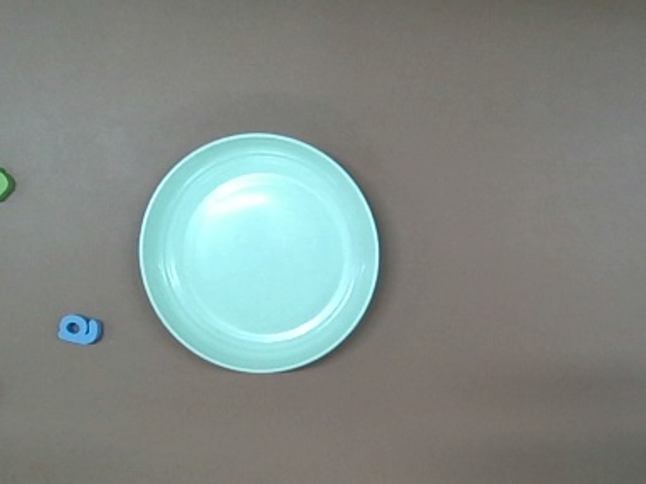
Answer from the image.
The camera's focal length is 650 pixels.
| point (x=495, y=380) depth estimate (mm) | 562 |
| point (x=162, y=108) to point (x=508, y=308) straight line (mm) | 345 |
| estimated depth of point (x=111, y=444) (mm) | 583 |
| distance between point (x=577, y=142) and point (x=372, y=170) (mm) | 179 |
